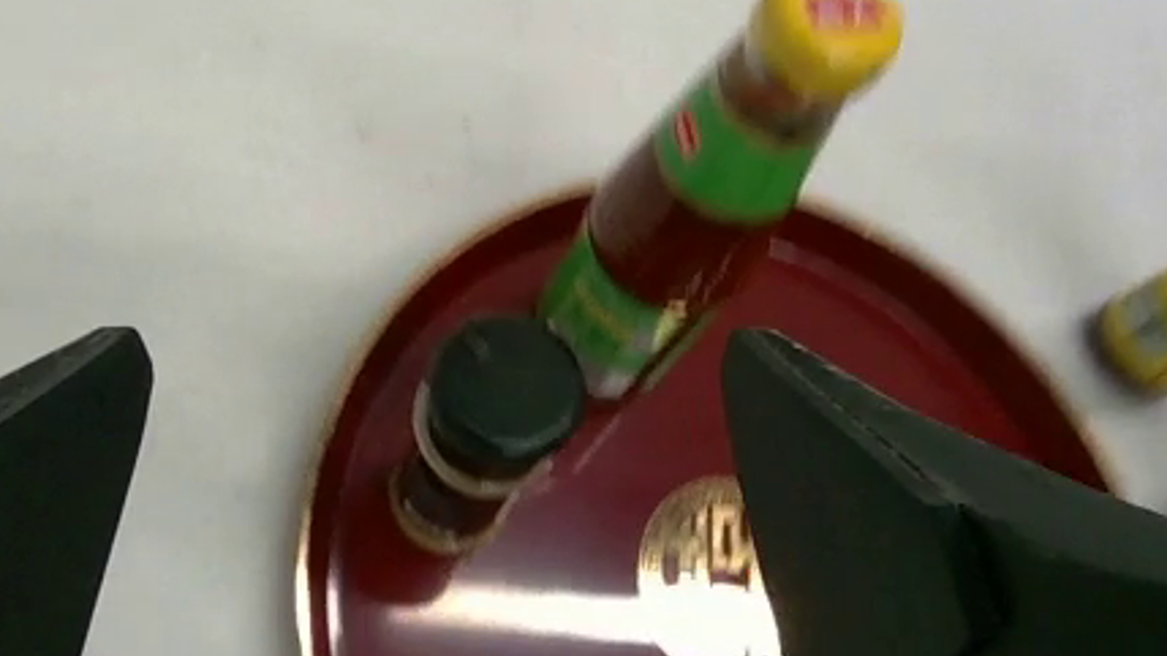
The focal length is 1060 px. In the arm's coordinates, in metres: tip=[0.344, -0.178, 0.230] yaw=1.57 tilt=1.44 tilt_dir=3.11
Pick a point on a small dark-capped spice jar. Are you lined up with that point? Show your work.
Small dark-capped spice jar: at (499, 398)
Going straight down, the gripper lands at: (304, 630)
Error right in the picture ~ 0.037 m
Error up in the picture ~ 0.042 m
Picture right, in the arm's axes = (cos(yaw), sin(yaw)) = (cos(1.57), sin(1.57)) = (0.001, 1.000)
Picture up, in the arm's axes = (-sin(yaw), cos(yaw)) = (-1.000, 0.001)
Move = error right * picture right + error up * picture up = 0.037 * (0.001, 1.000) + 0.042 * (-1.000, 0.001) = (-0.042, 0.037) m
New position = tip + move = (0.344, -0.178) + (-0.042, 0.037) = (0.302, -0.141) m
Distance to move = sqrt((-0.042)**2 + 0.037**2) = 0.056 m
Lined up (within 0.02 m)? 0.056 >= 0.02, so no
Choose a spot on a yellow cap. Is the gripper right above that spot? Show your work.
Yellow cap: at (825, 23)
Going straight down, the gripper lands at: (304, 630)
Error right in the picture ~ 0.091 m
Error up in the picture ~ 0.099 m
Picture right, in the arm's axes = (cos(yaw), sin(yaw)) = (cos(1.57), sin(1.57)) = (0.001, 1.000)
Picture up, in the arm's axes = (-sin(yaw), cos(yaw)) = (-1.000, 0.001)
Move = error right * picture right + error up * picture up = 0.091 * (0.001, 1.000) + 0.099 * (-1.000, 0.001) = (-0.099, 0.091) m
New position = tip + move = (0.344, -0.178) + (-0.099, 0.091) = (0.245, -0.087) m
Distance to move = sqrt((-0.099)**2 + 0.091**2) = 0.134 m
Lined up (within 0.02 m)? 0.134 >= 0.02, so no
